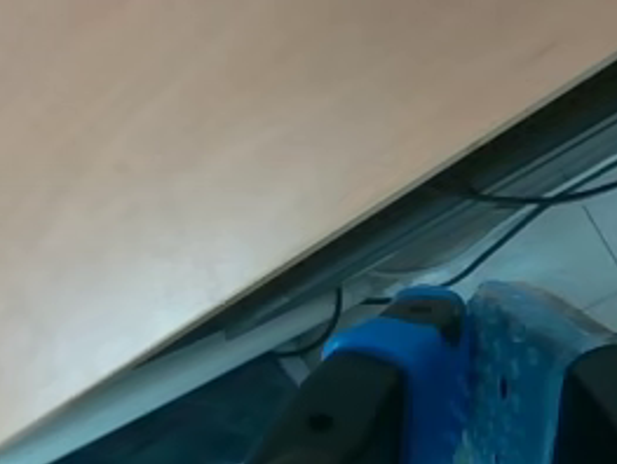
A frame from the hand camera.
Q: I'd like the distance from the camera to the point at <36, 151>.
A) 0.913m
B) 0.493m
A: B) 0.493m
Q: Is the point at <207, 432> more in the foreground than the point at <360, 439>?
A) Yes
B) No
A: B) No
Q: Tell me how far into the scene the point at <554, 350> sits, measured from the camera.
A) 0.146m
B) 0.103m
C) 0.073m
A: B) 0.103m
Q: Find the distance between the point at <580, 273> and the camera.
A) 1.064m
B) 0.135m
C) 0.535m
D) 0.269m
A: A) 1.064m
